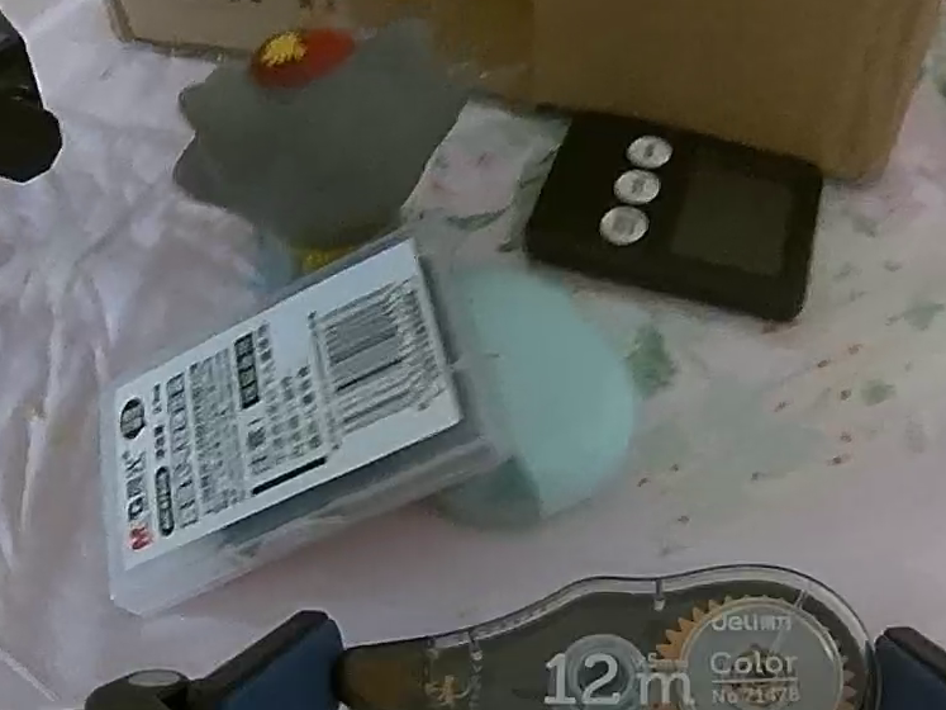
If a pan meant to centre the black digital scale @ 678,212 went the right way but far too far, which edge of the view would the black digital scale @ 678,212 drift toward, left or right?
Left.
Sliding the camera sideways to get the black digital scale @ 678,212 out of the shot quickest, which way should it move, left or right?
Left.
